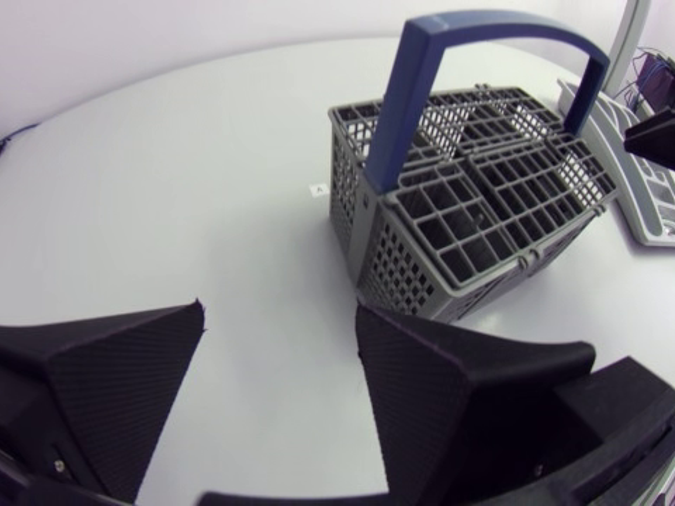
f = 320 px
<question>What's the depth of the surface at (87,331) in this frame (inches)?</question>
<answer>It's 2.0 inches away.</answer>
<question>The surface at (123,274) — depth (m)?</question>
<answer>The surface at (123,274) sits about 0.255 metres away.</answer>
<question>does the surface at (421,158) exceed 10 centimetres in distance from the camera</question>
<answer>Yes</answer>
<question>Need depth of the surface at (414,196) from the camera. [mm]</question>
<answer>Estimated at 170 millimetres.</answer>
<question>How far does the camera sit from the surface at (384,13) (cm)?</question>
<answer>It's roughly 51.9 centimetres from the lens.</answer>
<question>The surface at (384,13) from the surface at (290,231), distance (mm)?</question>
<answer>545 millimetres</answer>
